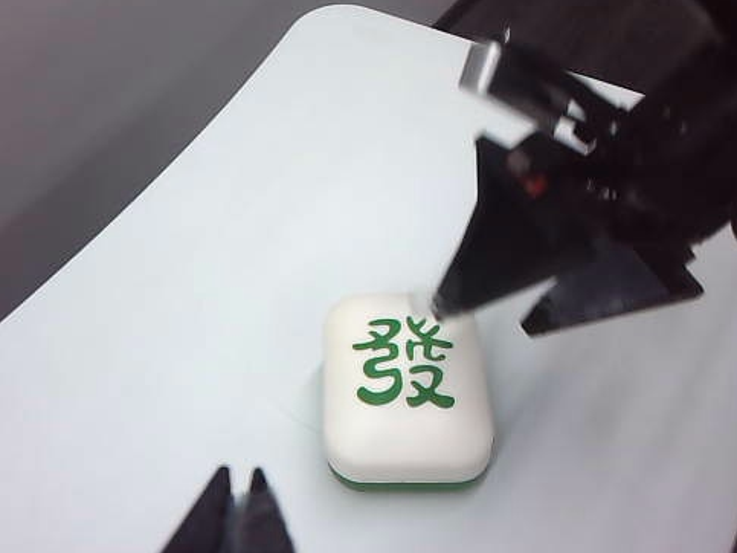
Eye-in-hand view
Relative to the end effector, the mahjong located at 402,388 falls on the right.
Along where the gripper points, the separation between its tips and the mahjong located at 402,388 is 7.9 inches.
